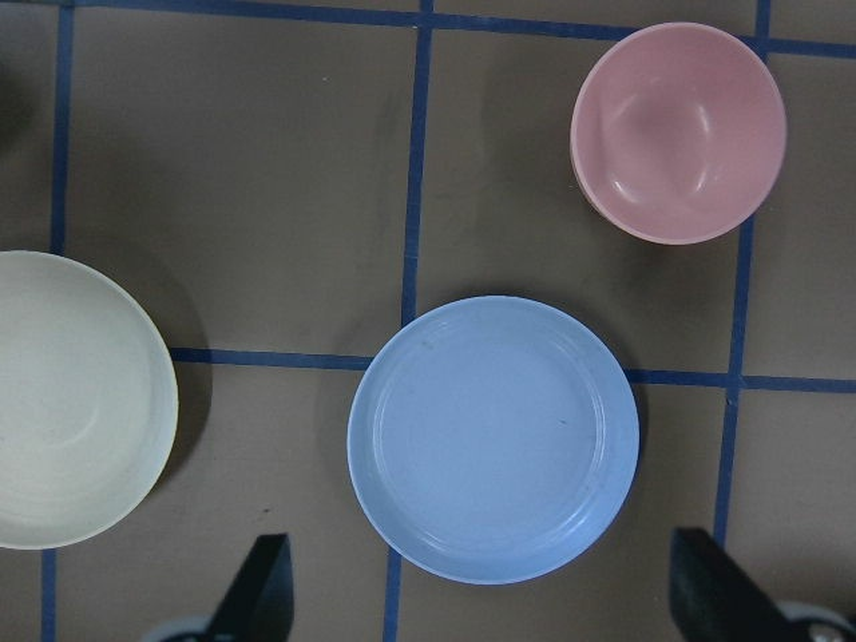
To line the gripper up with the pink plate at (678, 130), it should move 15.8 cm to the right and 15.8 cm up.
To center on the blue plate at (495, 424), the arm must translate right.
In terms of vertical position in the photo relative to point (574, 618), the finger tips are further up.
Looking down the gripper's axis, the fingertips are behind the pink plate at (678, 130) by 28.8 cm.
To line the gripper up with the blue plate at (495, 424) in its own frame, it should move 3.4 cm to the right and 4.8 cm down.
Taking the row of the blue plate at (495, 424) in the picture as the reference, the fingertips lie below it.
